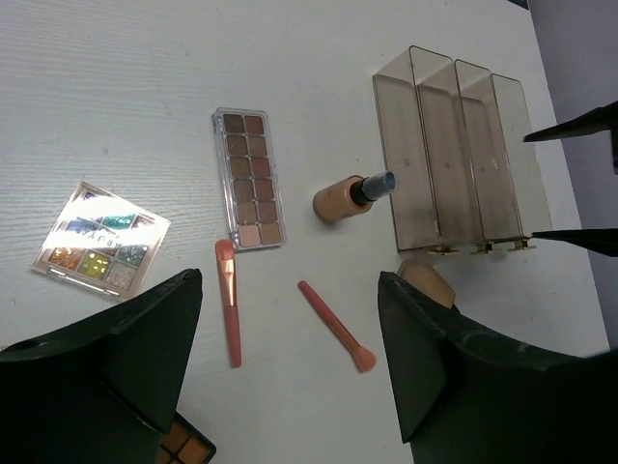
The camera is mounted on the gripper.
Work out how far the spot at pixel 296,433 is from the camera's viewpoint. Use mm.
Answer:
338 millimetres
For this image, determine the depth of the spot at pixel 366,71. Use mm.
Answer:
461 millimetres
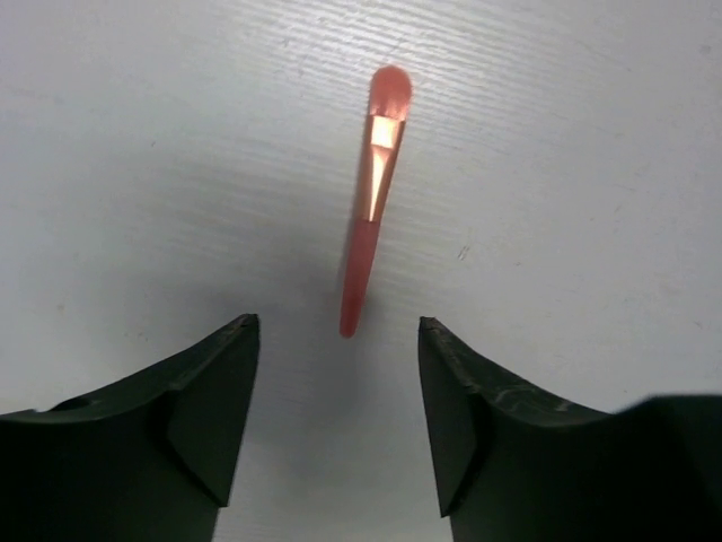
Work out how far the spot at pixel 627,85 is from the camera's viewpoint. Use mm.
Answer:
173 millimetres
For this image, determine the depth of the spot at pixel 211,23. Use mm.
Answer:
155 millimetres
